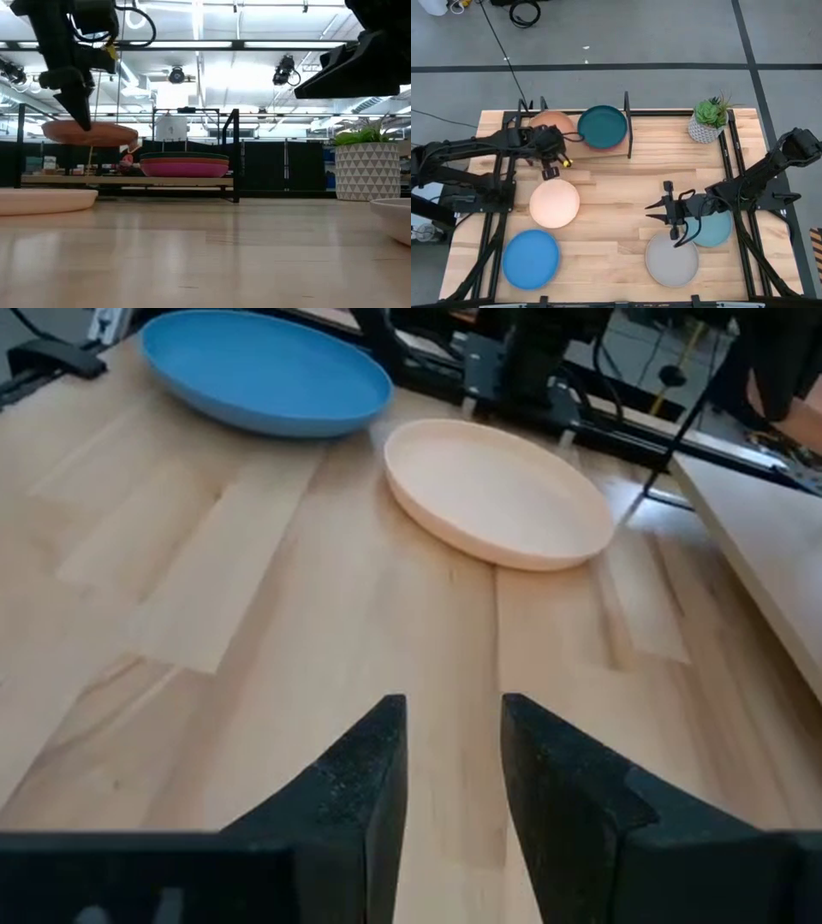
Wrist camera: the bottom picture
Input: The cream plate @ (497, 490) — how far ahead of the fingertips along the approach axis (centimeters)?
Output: 36.4 centimeters.
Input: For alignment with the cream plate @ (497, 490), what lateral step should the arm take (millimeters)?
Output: 65 millimeters to the right.
